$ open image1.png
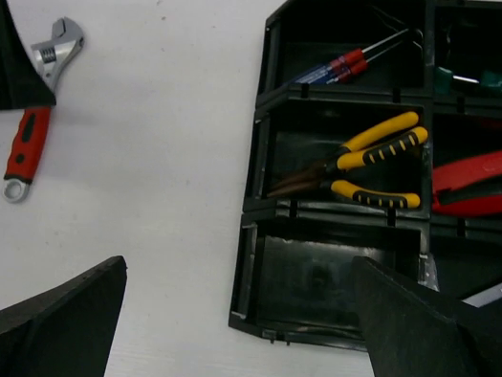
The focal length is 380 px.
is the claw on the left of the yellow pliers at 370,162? yes
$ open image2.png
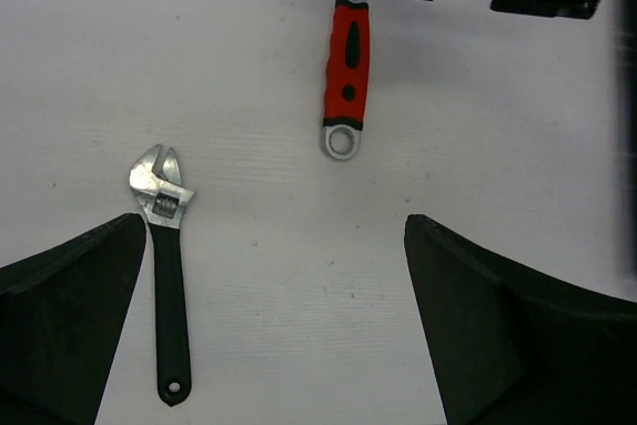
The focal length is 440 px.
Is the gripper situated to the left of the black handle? no
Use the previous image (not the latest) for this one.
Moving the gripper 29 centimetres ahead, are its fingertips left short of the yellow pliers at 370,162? no
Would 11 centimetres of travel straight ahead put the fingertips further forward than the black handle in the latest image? yes
